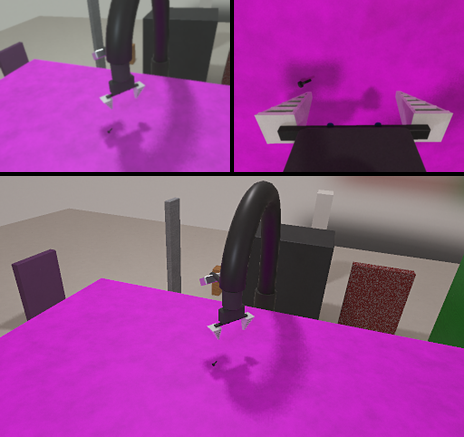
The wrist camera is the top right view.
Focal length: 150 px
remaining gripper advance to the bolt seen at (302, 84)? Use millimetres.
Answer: approximately 59 mm
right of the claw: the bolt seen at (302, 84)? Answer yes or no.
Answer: no
